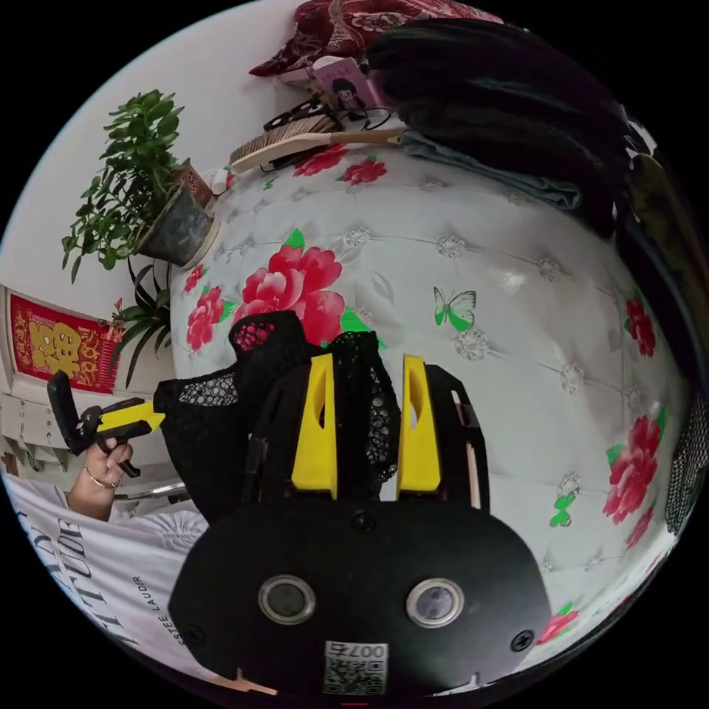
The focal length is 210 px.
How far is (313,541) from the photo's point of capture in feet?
0.131

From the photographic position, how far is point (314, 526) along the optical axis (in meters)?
0.043

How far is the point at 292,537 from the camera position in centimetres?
4.0

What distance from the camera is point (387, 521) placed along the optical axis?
0.144ft

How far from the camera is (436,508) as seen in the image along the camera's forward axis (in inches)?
1.81

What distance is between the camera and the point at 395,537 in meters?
0.040

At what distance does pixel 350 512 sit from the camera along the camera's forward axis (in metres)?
0.047

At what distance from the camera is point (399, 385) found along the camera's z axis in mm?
200

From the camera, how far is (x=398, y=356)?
20.3cm
